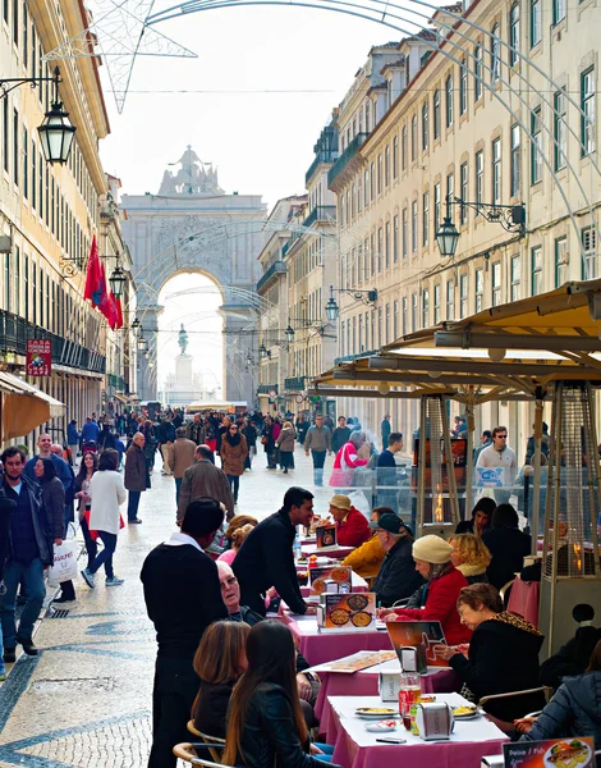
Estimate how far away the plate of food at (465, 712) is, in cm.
655.3
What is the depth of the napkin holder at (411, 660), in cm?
719.1
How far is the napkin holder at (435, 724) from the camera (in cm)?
614.5
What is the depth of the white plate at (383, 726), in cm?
634.0
